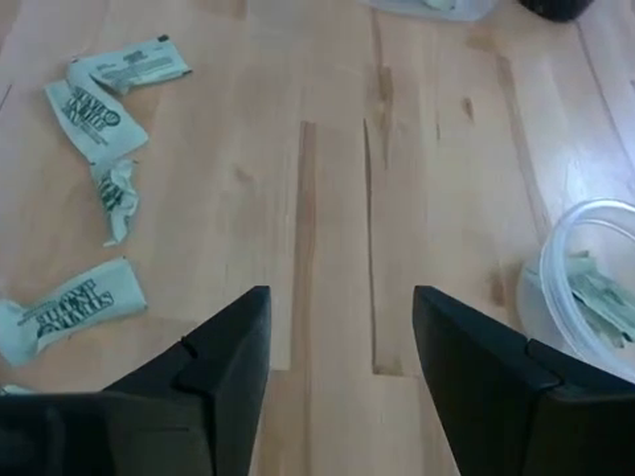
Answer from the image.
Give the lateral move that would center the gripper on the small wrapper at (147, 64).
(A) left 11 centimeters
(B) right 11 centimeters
(A)
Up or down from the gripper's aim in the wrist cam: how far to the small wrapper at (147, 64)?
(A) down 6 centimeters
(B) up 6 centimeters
(B)
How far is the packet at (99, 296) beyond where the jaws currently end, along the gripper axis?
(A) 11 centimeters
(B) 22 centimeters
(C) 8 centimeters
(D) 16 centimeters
(C)
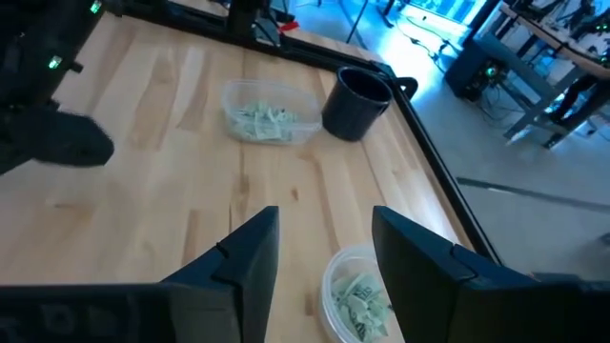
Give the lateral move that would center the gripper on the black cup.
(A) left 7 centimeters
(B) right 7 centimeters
(B)
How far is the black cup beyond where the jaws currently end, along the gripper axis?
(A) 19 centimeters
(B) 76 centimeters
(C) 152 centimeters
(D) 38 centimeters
(D)
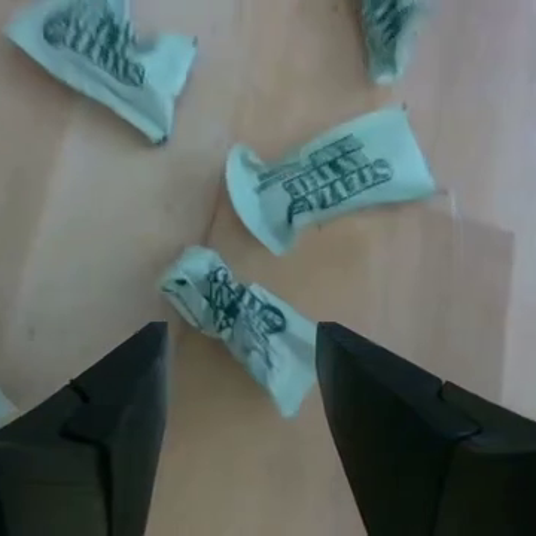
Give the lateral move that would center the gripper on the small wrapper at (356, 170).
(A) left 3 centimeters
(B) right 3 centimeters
(B)
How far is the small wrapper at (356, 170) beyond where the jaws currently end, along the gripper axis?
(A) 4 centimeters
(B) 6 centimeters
(A)
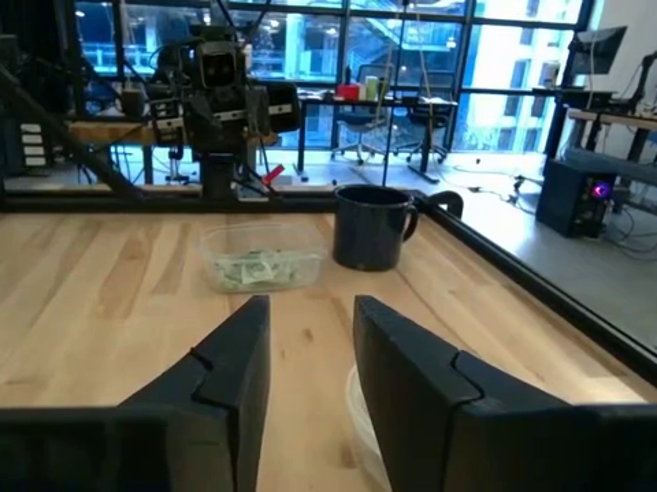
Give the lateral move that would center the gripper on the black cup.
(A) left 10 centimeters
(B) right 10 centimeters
(B)
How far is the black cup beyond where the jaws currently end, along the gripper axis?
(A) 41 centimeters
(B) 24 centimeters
(A)
